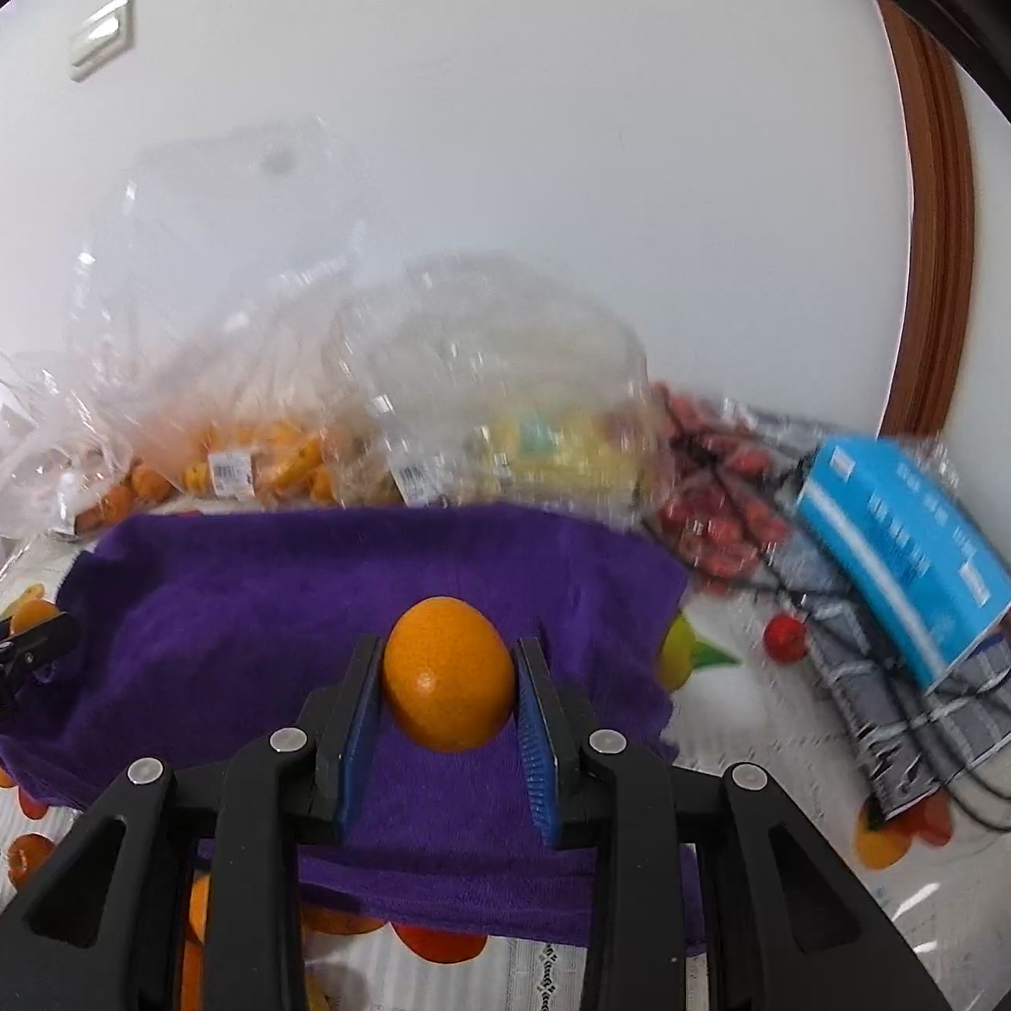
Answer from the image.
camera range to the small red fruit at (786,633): 7.8 inches
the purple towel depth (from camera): 10.6 inches
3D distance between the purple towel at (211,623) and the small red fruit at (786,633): 13.0 inches
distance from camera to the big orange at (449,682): 3.9 inches
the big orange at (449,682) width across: 1.2 inches
